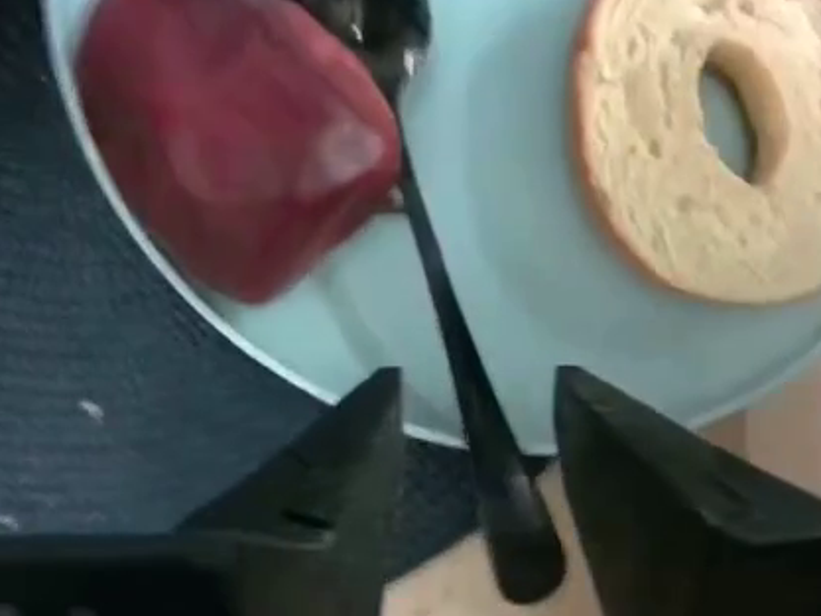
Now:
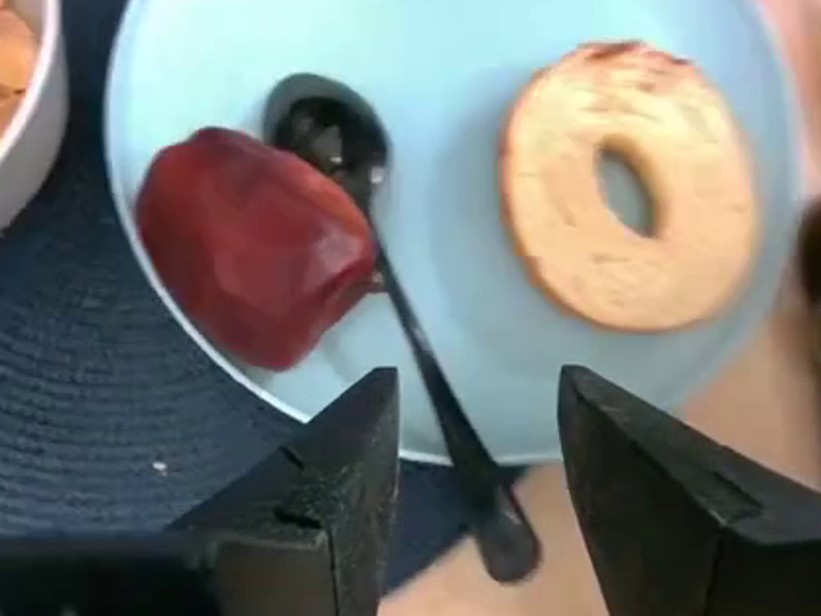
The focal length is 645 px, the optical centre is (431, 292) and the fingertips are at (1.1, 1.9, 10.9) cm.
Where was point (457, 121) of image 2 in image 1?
[524, 1]
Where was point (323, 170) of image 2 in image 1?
[341, 37]
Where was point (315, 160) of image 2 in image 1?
[331, 25]
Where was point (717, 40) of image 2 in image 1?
out of view
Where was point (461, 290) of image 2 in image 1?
[503, 226]
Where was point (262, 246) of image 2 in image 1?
[243, 128]
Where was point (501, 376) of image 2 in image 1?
[544, 340]
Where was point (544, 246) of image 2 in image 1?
[617, 180]
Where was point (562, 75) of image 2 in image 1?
out of view
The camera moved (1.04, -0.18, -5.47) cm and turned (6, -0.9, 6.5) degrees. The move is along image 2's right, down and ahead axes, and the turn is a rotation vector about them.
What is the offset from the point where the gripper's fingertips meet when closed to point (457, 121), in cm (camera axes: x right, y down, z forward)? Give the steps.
In image 1: (524, 1)
Lens distortion: small
Without the rotation = (524, 1) rotated by (-6, 0.9, -6.5) degrees = (502, 70)
Disparity in y = 70 - 121 = -51 px
Pixels from centre = 70 - 292 = -222 px
Depth = (focal length * move down - pixels from centre * move ahead) / disparity = (645 * (-0.18) - (-222) * (-5.47)) / (-51) = (-116.1 - 1214.34) / (-51) = -1330.44 / (-51) = 26.1 cm
Right of the camera = (x - centre x) * depth / focal length = (457 - 431) * 26.1 / 645 = 1.1 cm
Down from the camera = (y - centre y) * depth / focal length = (121 - 292) * 26.1 / 645 = -6.9 cm
From the fingertips = (right, down, depth) - fingertips = (1.1, -6.9, 26.1) - (1.1, 1.9, 10.9) = (0.0, -8.8, 15.2) cm
Would the fingertips close on that exact spot? no
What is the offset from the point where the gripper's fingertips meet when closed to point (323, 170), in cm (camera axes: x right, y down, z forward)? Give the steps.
In image 1: (341, 37)
Lens distortion: small
Without the rotation = (341, 37) rotated by (-6, 0.9, -6.5) degrees = (331, 123)
Disparity in y = 123 - 170 = -47 px
Pixels from centre = 123 - 292 = -169 px
Depth = (focal length * move down - pixels from centre * move ahead) / disparity = (645 * (-0.18) - (-169) * (-5.47)) / (-47) = (-116.1 - 924.43) / (-47) = -1040.53 / (-47) = 22.1 cm
Right of the camera = (x - centre x) * depth / focal length = (323 - 431) * 22.1 / 645 = -3.7 cm
Down from the camera = (y - centre y) * depth / focal length = (170 - 292) * 22.1 / 645 = -4.2 cm
From the fingertips = (right, down, depth) - fingertips = (-3.7, -4.2, 22.1) - (1.1, 1.9, 10.9) = (-4.8, -6.1, 11.2) cm
Would the fingertips close on that exact spot? no
